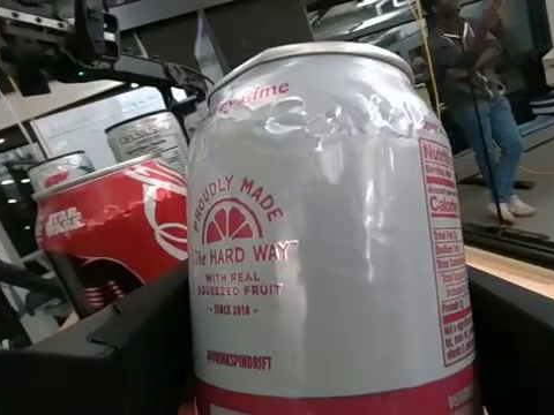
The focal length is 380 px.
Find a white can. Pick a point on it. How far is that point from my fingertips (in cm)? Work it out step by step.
Where the fingertips would meet: at (331, 271), depth: about 10.9 cm
White can: at (328, 278), depth: about 6.7 cm
Ahead = object depth - fingertip depth = 6.7 - 10.9 = -4.2 cm
Right of the fingertips: about -0.5 cm
Down from the fingertips: about -0.6 cm
Distance = sqrt(ahead^2 + right^2 + down^2) = sqrt((-4.2)^2 + (-0.5)^2 + (-0.6)^2) = 4.3 cm
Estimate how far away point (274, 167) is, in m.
0.071
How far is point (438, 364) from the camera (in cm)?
6.7
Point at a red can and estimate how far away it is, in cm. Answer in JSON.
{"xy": [110, 229], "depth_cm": 13.9}
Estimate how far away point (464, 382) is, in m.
0.070
